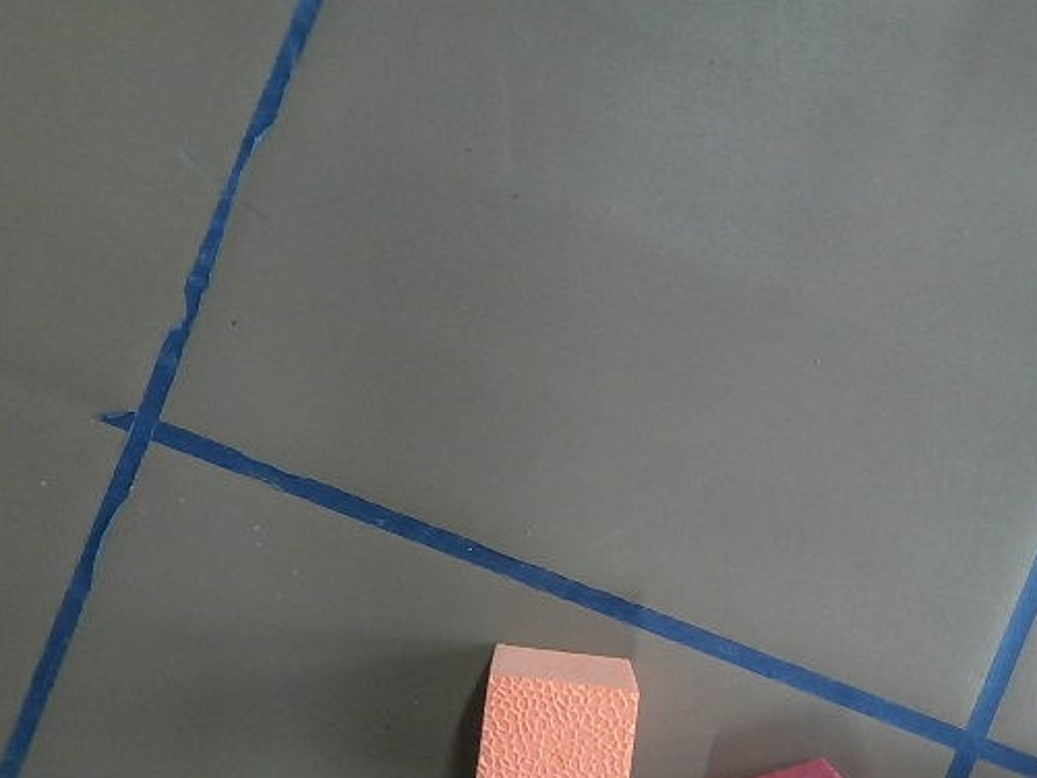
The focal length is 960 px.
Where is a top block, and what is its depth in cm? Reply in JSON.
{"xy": [559, 710], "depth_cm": 36.9}
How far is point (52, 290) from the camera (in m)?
0.419
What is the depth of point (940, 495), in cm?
43.0
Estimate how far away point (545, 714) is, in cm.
36.9
